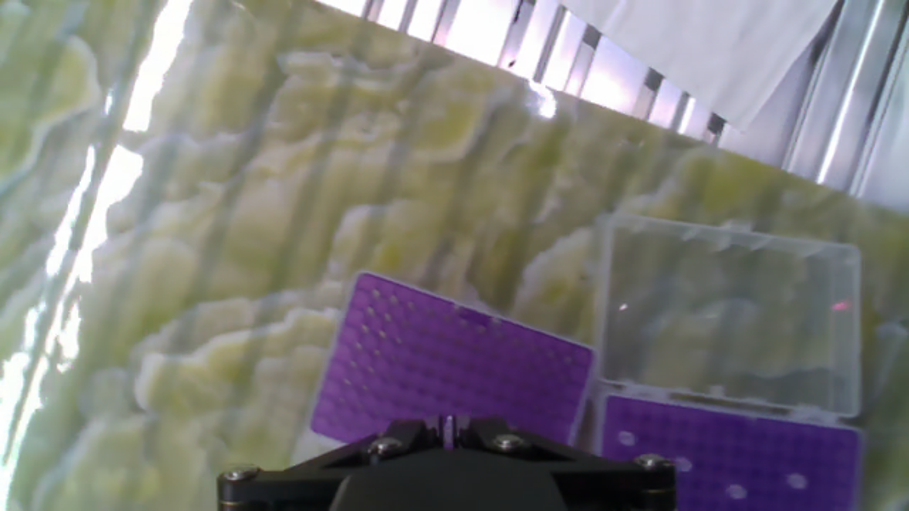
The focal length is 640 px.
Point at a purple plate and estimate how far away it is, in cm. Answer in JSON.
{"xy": [732, 453], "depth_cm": 30.2}
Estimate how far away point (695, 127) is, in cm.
35.3
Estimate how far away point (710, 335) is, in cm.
34.8
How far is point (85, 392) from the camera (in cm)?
35.4
